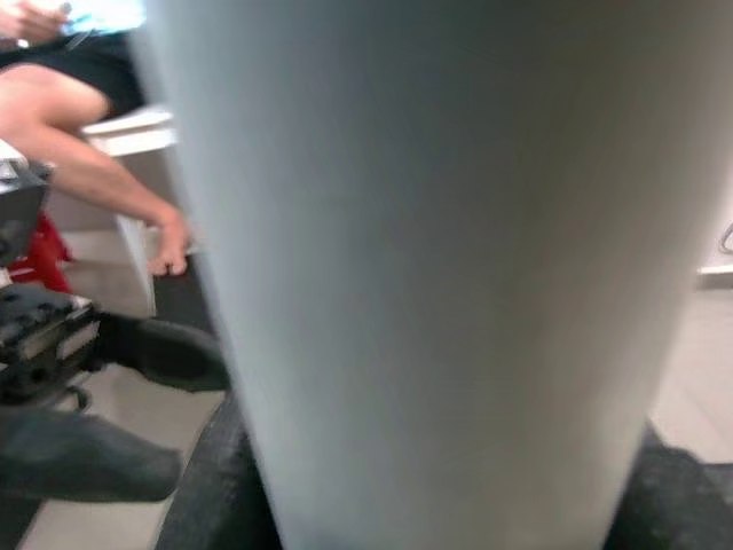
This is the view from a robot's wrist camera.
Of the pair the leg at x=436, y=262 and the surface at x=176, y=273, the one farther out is the surface at x=176, y=273.
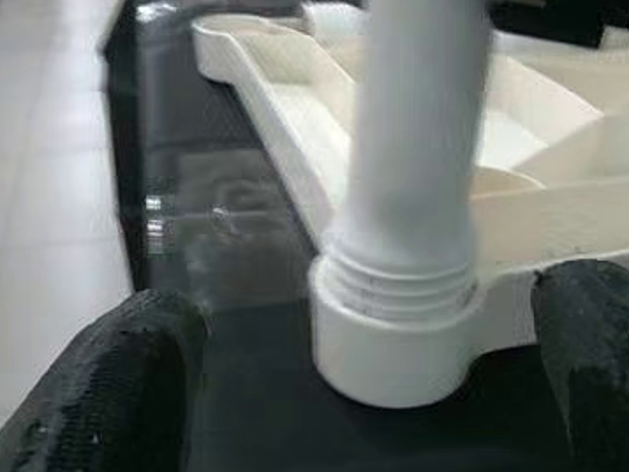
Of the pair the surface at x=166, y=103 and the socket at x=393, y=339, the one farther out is the surface at x=166, y=103.
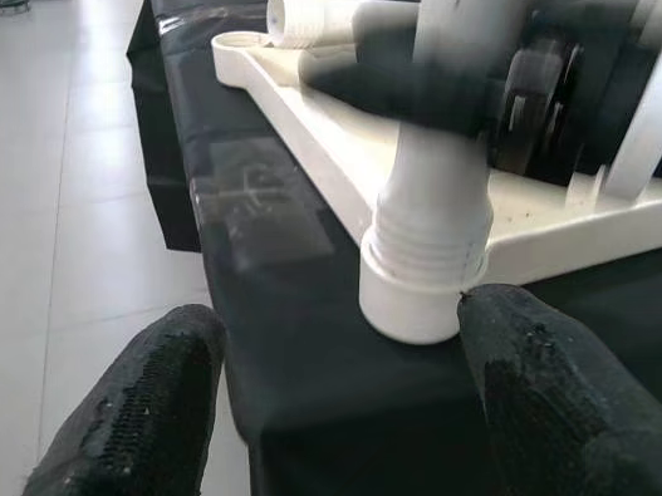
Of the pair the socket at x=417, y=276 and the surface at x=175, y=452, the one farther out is the socket at x=417, y=276.
